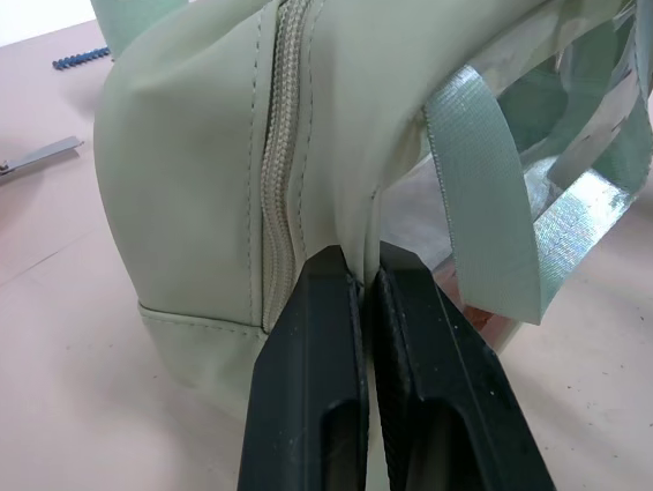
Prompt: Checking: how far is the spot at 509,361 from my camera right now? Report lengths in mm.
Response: It's 215 mm away.

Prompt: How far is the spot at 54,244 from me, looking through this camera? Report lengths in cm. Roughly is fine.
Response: The spot at 54,244 sits about 27 cm away.

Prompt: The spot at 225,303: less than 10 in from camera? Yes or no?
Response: Yes.

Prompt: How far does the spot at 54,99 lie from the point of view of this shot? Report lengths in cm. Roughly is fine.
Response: Roughly 42 cm.

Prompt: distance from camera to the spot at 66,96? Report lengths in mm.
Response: The depth is 426 mm.

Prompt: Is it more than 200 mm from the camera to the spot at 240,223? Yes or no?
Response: No.

